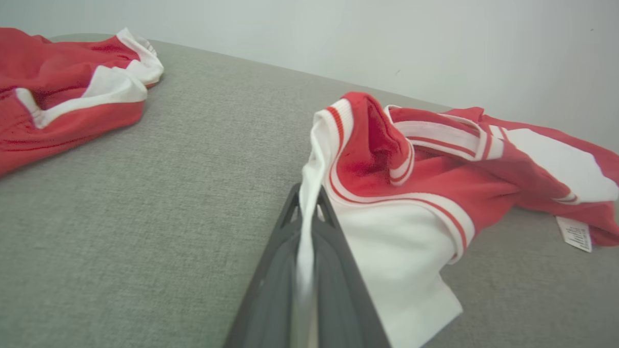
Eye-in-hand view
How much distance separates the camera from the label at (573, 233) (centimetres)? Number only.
23.6

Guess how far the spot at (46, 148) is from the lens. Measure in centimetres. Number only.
15.3

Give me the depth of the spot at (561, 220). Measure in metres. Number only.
0.247

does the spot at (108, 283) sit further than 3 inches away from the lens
Yes

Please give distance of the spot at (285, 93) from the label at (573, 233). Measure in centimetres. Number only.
33.7

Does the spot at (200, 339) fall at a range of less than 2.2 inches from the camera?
No

